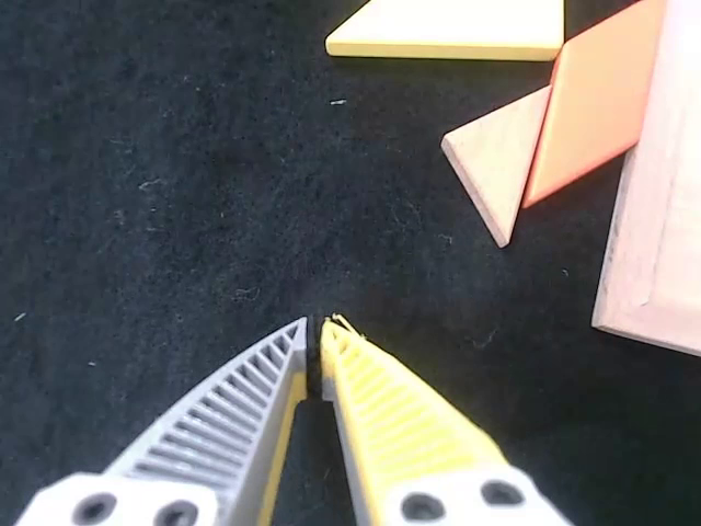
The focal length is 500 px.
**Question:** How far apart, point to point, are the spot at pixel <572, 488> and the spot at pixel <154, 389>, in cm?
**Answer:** They're about 12 centimetres apart.

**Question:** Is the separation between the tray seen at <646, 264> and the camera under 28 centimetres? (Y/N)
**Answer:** Y

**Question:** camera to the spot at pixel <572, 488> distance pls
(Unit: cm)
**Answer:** 13 centimetres or so.

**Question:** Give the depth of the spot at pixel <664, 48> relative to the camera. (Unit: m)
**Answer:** I'd estimate 0.15 metres.

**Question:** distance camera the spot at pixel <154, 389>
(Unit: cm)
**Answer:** Its depth is about 14 centimetres.

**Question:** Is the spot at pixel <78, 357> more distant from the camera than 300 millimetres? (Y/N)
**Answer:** N

